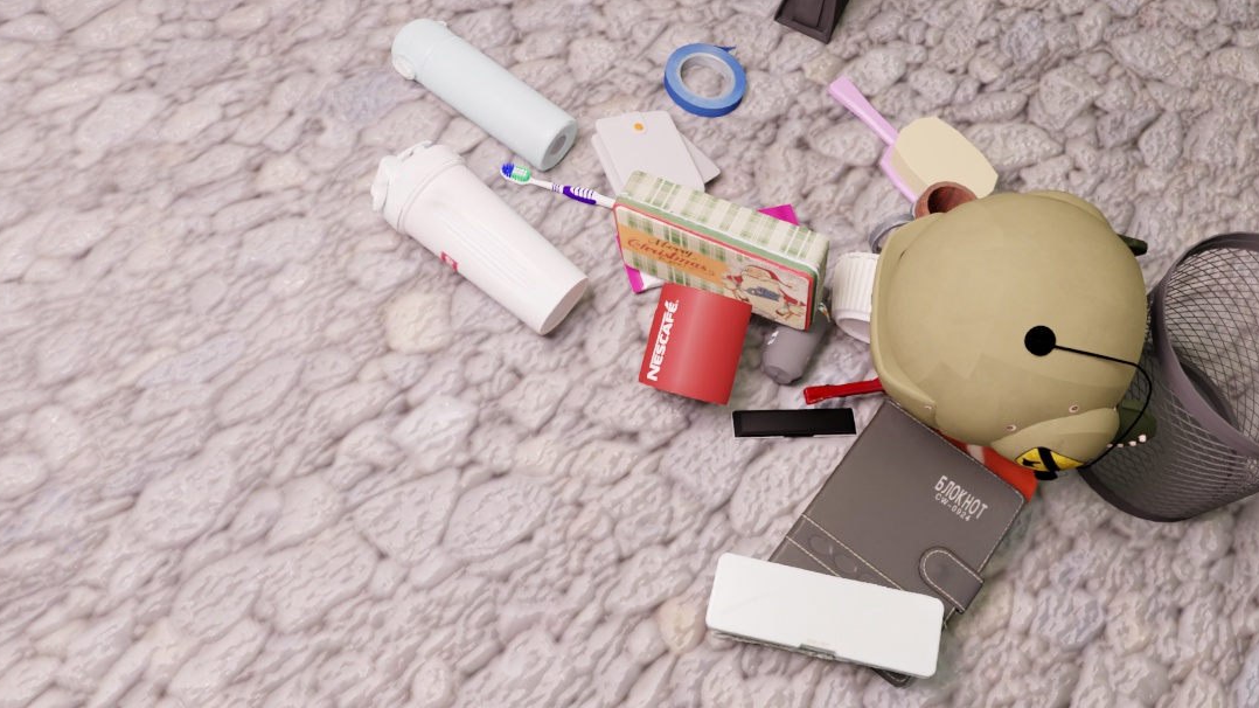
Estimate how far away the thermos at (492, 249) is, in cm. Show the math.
Opposite edges: (386, 156), (562, 321)
True span across the view ≈ 23.1 cm
Apparent span = √((562 - 386)² + (321 - 156)²) = 241 px
Focal length ≈ 1070 px
Depth = focal length · true span / apparent span = 1070 · 23.1 / 241 = 102.6 cm
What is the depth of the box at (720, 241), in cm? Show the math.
Opposite edges: (613, 210), (824, 288)
True span across the view ≈ 21.4 cm
Apparent span = √((824 - 613)² + (288 - 210)²) = 225 px
Depth = focal length · true span / apparent span = 1070 · 21.4 / 225 = 101.8 cm
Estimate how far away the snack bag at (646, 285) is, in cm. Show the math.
Opposite edges: (629, 283), (795, 210)
True span across the view ≈ 18.8 cm
Apparent span = √((795 - 629)² + (283 - 210)²) = 181 px
Depth = focal length · true span / apparent span = 1070 · 18.8 / 181 = 111.1 cm
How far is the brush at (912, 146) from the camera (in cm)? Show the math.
Opposite edges: (839, 77), (978, 196)
True span across the view ≈ 20.7 cm
Apparent span = √((978 - 839)² + (196 - 77)²) = 183 px
Depth = focal length · true span / apparent span = 1070 · 20.7 / 183 = 121.0 cm
